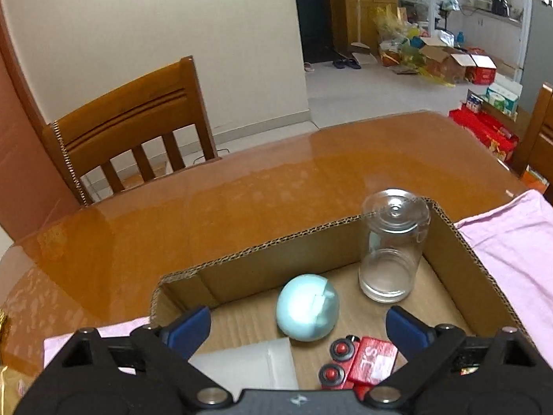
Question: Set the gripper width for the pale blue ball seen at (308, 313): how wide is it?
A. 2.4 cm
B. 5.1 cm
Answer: B

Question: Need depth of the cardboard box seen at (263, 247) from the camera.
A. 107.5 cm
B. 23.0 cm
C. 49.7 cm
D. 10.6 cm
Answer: B

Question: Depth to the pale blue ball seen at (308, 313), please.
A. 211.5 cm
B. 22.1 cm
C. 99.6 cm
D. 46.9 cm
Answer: B

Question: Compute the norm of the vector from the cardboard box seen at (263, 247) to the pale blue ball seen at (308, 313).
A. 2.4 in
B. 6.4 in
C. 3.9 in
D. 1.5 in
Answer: A

